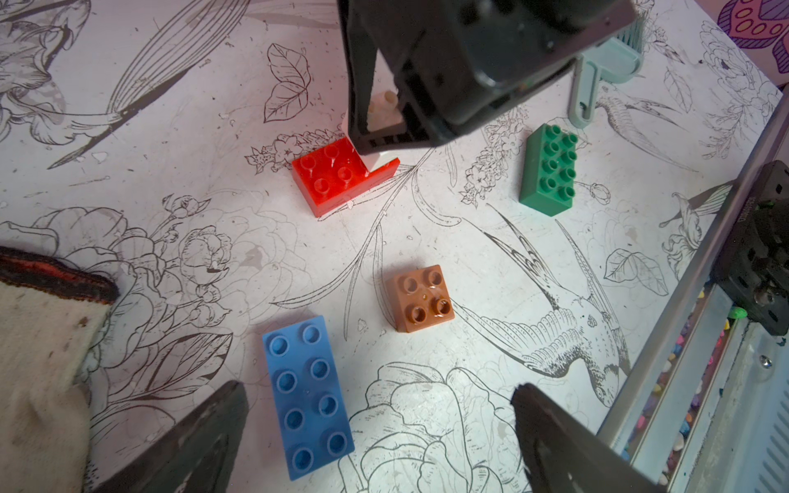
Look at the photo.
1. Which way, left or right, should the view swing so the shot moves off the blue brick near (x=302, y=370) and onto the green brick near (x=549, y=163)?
right
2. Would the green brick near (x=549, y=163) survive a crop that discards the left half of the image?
yes
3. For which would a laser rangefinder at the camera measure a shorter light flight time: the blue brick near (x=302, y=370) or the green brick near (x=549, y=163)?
the blue brick
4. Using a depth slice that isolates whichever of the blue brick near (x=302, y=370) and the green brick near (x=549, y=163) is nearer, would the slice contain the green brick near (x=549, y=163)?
no
